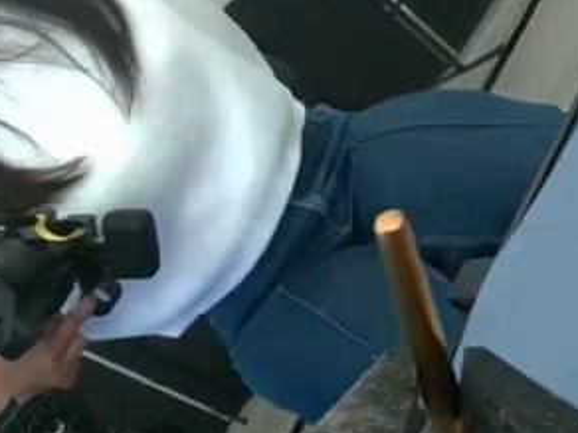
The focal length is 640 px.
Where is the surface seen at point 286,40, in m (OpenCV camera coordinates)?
(-0.001, -0.602, 2.276)

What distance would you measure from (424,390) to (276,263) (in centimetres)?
63.6

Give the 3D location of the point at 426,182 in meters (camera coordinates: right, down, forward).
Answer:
(0.142, -0.034, 0.648)

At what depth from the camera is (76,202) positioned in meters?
0.656

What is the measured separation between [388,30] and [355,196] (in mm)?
1783

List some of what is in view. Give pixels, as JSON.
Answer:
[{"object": "thin straw strand", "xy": [426, 372]}]

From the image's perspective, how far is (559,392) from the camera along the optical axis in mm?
244

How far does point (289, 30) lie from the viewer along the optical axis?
2277 mm

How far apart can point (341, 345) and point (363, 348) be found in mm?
28

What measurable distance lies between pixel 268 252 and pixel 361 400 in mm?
648

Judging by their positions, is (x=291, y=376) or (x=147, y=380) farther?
(x=147, y=380)

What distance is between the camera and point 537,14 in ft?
7.087

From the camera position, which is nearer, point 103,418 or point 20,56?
point 103,418

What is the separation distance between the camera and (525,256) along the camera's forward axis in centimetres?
30.7

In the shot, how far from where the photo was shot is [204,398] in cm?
205.3

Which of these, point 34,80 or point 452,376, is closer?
point 452,376

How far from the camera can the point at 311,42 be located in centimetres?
229.4

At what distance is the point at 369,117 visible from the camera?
72.6 cm
